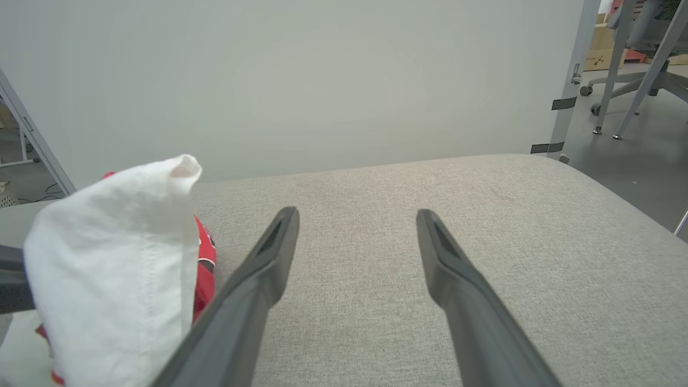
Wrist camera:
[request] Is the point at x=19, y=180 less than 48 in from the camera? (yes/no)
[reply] No.
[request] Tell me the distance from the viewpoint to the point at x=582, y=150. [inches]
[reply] 49.6 in.
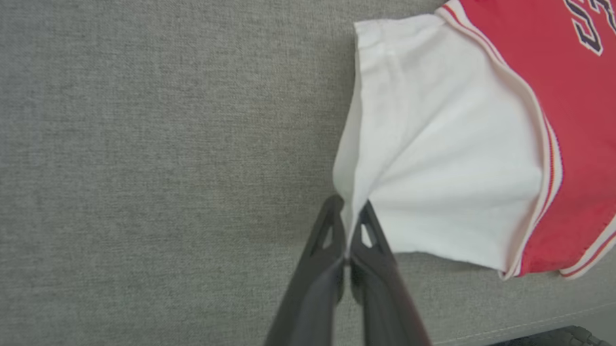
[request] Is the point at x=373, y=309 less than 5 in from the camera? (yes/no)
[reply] Yes.
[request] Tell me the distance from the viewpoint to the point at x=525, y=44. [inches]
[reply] 7.7 in.
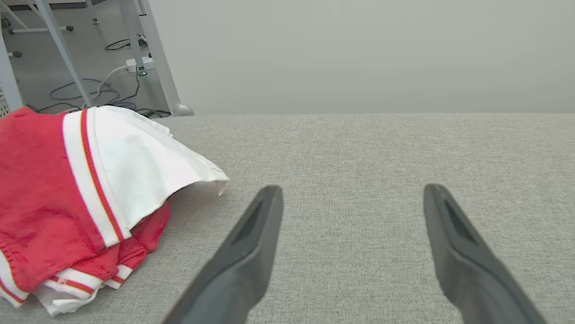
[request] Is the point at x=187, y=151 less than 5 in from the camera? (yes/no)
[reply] No.
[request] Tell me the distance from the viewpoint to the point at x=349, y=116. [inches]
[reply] 17.8 in.
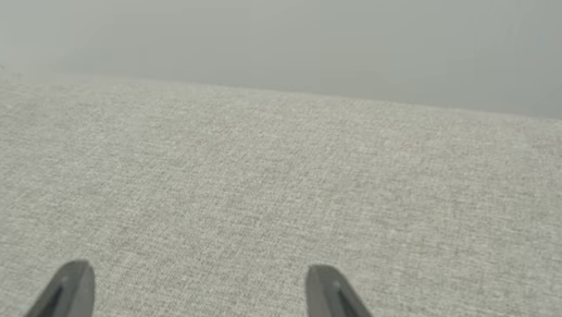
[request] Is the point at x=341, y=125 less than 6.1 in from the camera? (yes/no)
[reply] No.
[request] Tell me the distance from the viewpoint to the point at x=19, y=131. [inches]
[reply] 11.2 in.
